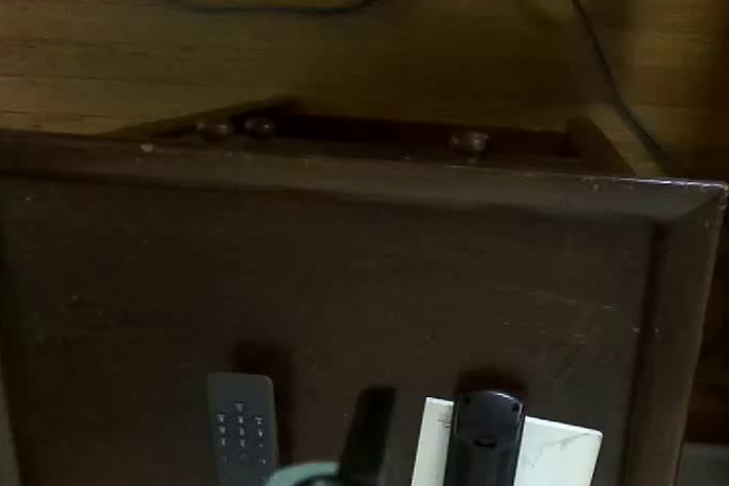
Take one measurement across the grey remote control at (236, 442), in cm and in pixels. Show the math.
Real size ~ 4.6 cm
Opposite edges: (213, 445), (276, 438)
Size in pixels = sqrt((276 - 213)**2 + (445 - 438)**2) = 63 px
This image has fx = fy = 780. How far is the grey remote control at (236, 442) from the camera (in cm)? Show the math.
Distance from the camera = focal length * real size / size in pixels = 780 * 4.6 / 63 = 57.0 cm
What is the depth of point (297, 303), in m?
0.527
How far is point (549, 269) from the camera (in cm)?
50.1
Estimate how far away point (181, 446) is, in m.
0.575
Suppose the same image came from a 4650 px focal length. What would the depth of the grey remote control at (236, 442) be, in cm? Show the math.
Distance from the camera = focal length * real size / size in pixels = 4650 * 4.6 / 63 = 339.5 cm
